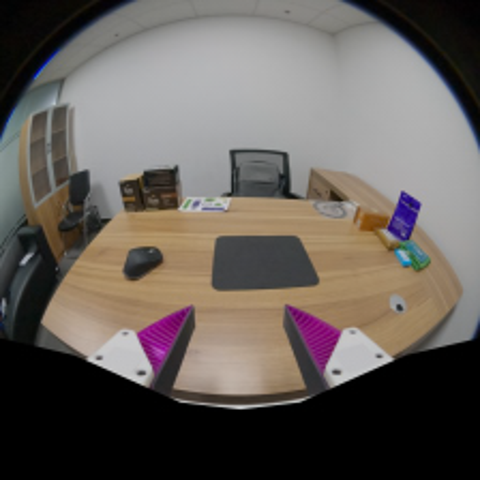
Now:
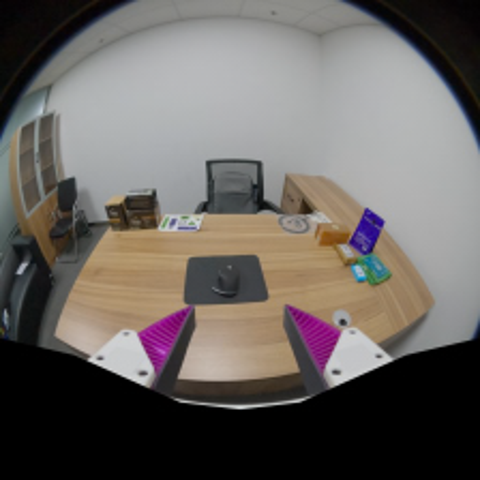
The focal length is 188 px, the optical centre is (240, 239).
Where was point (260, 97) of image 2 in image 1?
[281, 92]
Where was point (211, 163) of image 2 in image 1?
[234, 153]
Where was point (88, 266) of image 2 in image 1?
[93, 247]
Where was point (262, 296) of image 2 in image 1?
[311, 280]
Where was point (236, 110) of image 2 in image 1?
[258, 104]
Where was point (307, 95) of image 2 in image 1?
[327, 91]
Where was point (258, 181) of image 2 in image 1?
[284, 171]
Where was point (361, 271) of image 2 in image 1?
[405, 255]
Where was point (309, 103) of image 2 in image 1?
[329, 99]
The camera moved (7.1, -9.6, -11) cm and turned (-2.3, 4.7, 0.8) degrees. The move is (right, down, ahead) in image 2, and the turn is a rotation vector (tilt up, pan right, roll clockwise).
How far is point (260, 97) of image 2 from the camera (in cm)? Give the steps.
Same point in image 1: (281, 92)
Lens distortion: too large to triangulate
Estimated depth ≈ 142.9 cm
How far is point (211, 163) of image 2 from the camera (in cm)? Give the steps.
Same point in image 1: (234, 153)
Lens distortion: too large to triangulate
Estimated depth ≈ 128.2 cm
